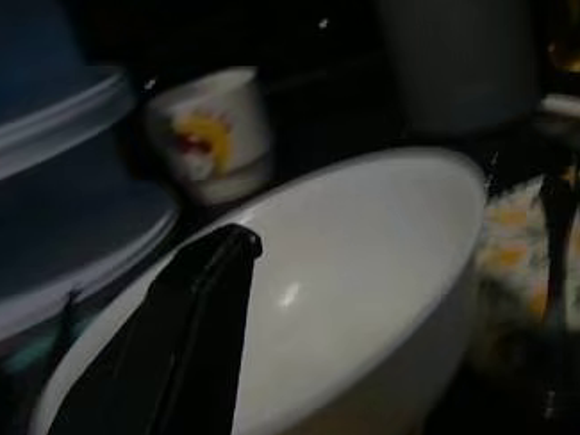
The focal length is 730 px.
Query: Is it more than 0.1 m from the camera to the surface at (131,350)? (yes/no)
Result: no
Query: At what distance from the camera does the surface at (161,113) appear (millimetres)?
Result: 520 mm
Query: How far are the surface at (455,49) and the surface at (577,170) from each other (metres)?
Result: 0.149 m
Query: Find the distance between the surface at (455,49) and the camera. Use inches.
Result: 19.4 in
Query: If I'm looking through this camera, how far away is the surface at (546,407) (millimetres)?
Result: 245 mm
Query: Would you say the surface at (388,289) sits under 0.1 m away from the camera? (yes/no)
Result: no
